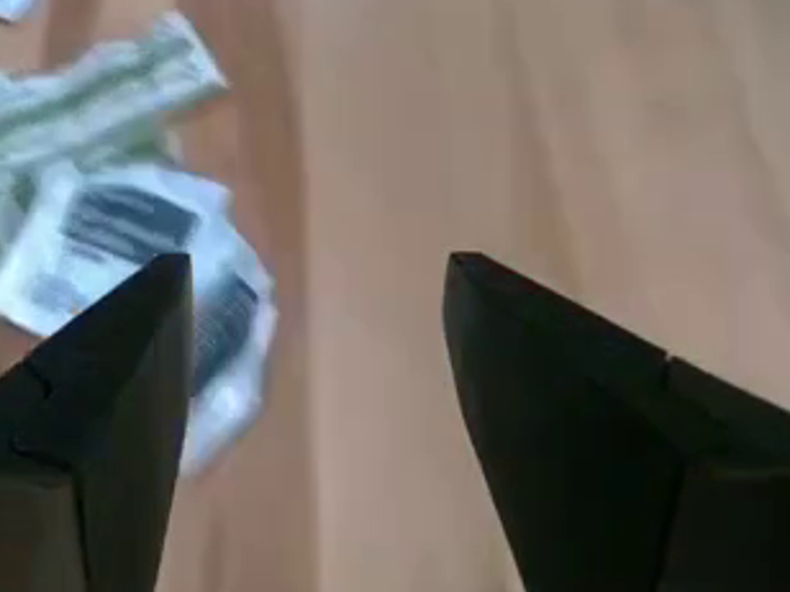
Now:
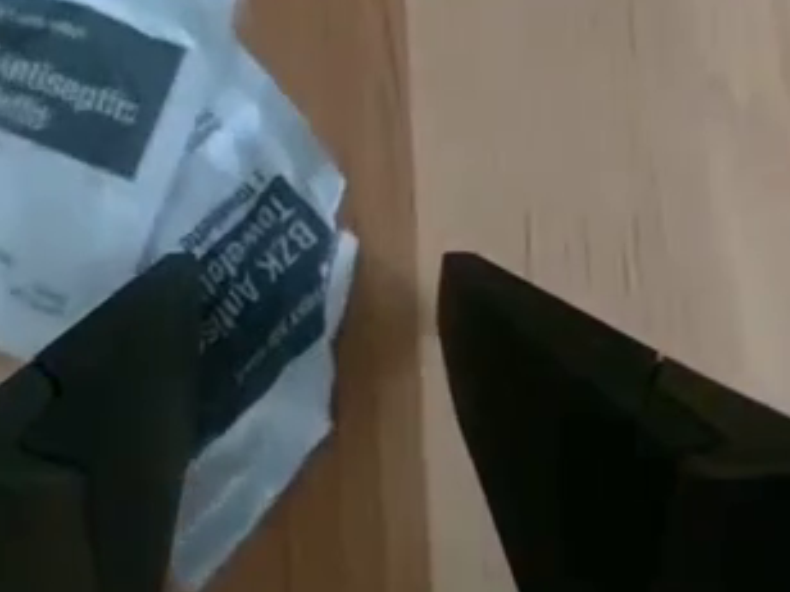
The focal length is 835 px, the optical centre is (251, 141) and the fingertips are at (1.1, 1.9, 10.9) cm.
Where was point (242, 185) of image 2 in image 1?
[222, 282]
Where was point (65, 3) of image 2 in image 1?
[137, 192]
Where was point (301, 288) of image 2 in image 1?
[249, 331]
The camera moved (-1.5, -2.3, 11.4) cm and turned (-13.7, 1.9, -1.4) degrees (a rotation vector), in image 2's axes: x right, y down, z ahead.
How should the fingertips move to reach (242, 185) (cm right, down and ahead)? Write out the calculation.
In image 1: (222, 282)
Lens distortion: small
With the camera's turn undone = (222, 282) rotated by (13.7, -1.9, 1.4) degrees = (194, 80)
Parallax in y = 80 - 185 = -105 px
Pixels from centre = 80 - 141 = -61 px
Depth = (focal length * move down - pixels from centre * move ahead) / parallax = (835 * (-2.3) - (-61) * 11.4) / (-105) = (-1920.5 - (-695.4)) / (-105) = -1225.1 / (-105) = 11.7 cm
Right of the camera = (x - centre x) * depth / focal length = (242 - 251) * 11.7 / 835 = -0.1 cm
Down from the camera = (y - centre y) * depth / focal length = (185 - 141) * 11.7 / 835 = 0.6 cm
From the fingertips = (right, down, depth) - fingertips = (-0.1, 0.6, 11.7) - (1.1, 1.9, 10.9) = (-1.2, -1.3, 0.8) cm
If I closed now, would that point be between the fingertips? maybe
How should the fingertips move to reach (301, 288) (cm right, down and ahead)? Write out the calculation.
In image 1: (249, 331)
Lens distortion: small
With the camera's turn undone = (249, 331) rotated by (13.7, -1.9, 1.4) degrees = (219, 128)
Parallax in y = 128 - 288 = -160 px
Pixels from centre = 128 - 141 = -13 px
Depth = (focal length * move down - pixels from centre * move ahead) / parallax = (835 * (-2.3) - (-13) * 11.4) / (-160) = (-1920.5 - (-148.2)) / (-160) = -1772.3 / (-160) = 11.1 cm
Right of the camera = (x - centre x) * depth / focal length = (301 - 251) * 11.1 / 835 = 0.7 cm
Down from the camera = (y - centre y) * depth / focal length = (288 - 141) * 11.1 / 835 = 2.0 cm
From the fingertips = (right, down, depth) - fingertips = (0.7, 2.0, 11.1) - (1.1, 1.9, 10.9) = (-0.4, 0.1, 0.2) cm
If I closed now, would that point be between the fingertips? yes
